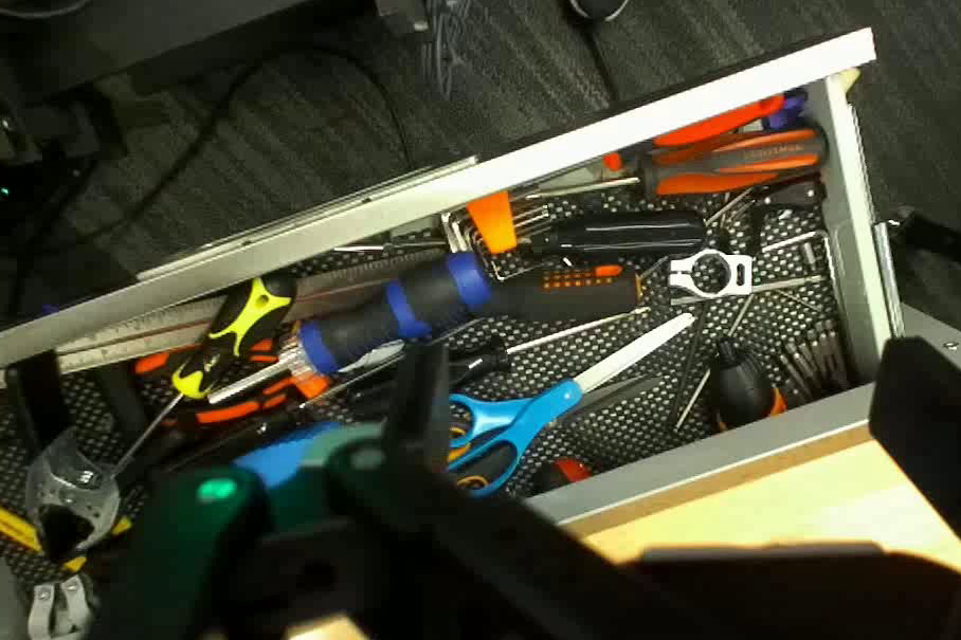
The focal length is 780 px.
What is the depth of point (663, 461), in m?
0.520
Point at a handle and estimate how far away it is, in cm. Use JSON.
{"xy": [745, 159], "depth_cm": 50.0}
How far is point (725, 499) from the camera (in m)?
0.469
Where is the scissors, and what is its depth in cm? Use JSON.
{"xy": [510, 423], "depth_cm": 54.2}
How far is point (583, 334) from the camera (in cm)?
53.8
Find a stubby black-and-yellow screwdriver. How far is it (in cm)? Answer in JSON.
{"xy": [251, 312], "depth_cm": 45.5}
